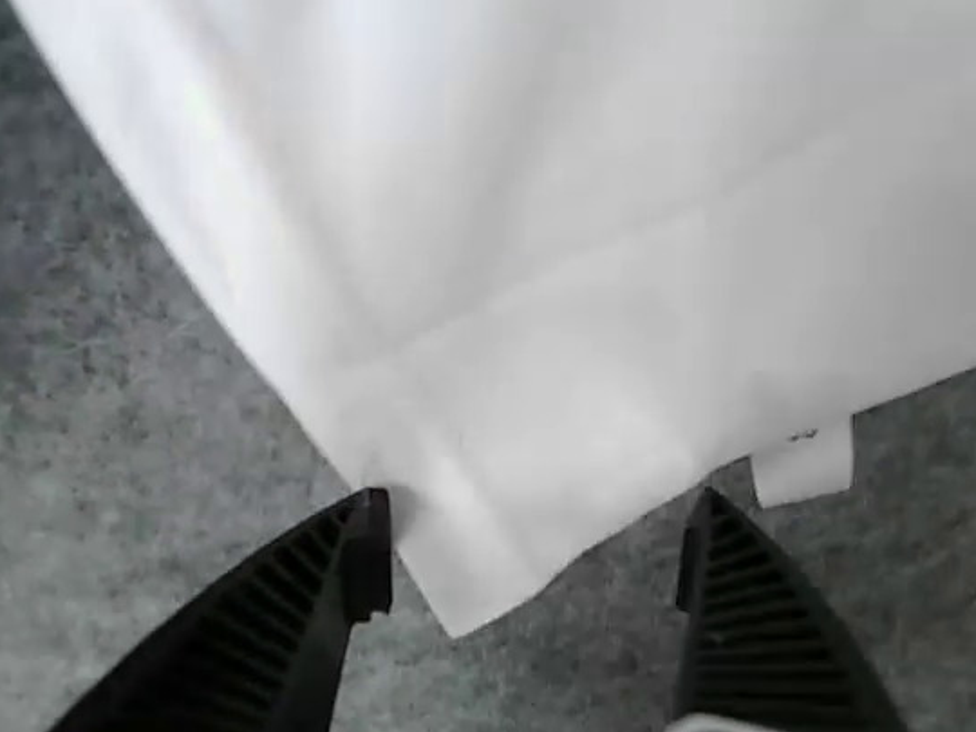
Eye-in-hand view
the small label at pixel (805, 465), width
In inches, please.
0.6 in
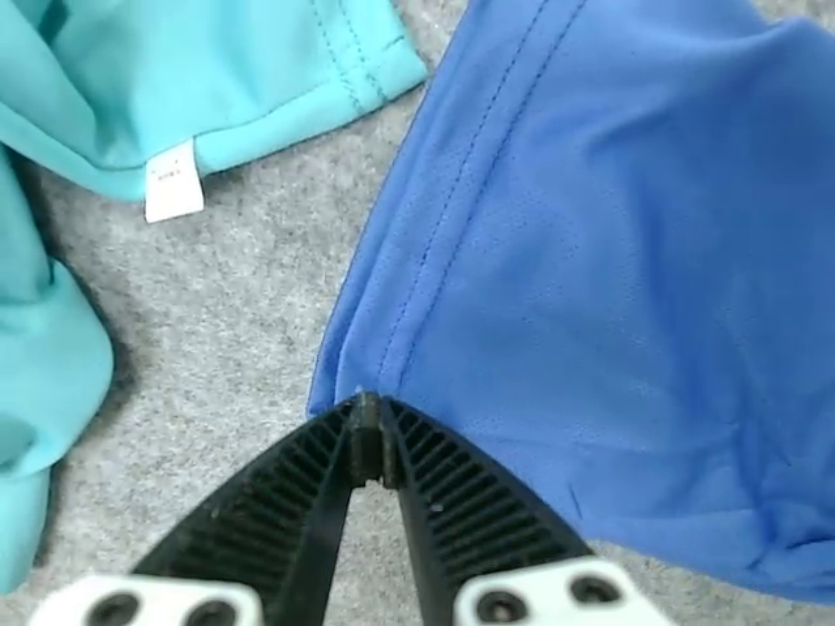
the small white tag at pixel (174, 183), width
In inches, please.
0.5 in
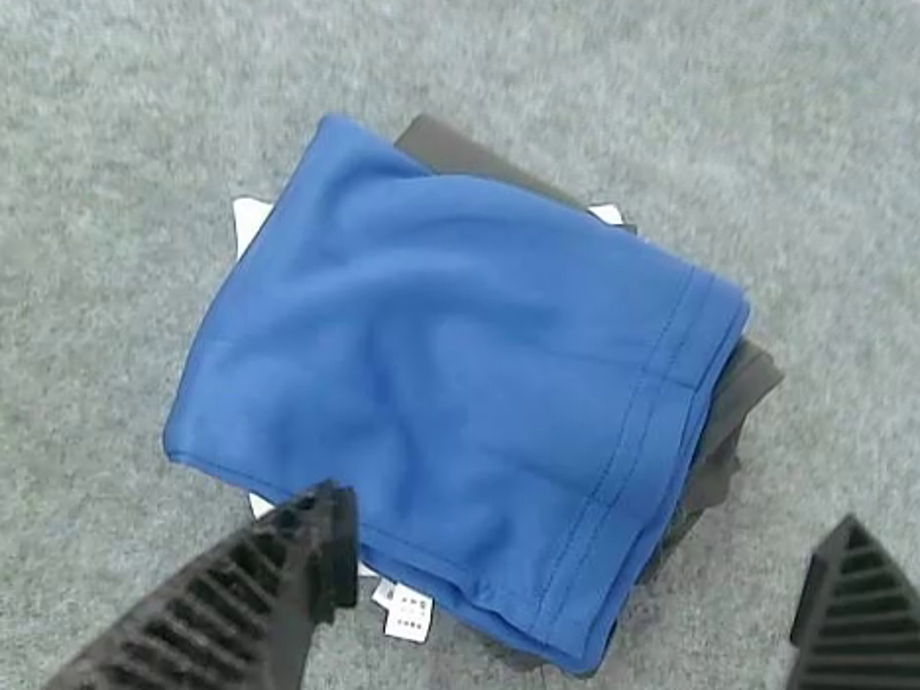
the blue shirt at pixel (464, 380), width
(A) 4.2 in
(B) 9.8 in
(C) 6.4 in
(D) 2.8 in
(C)
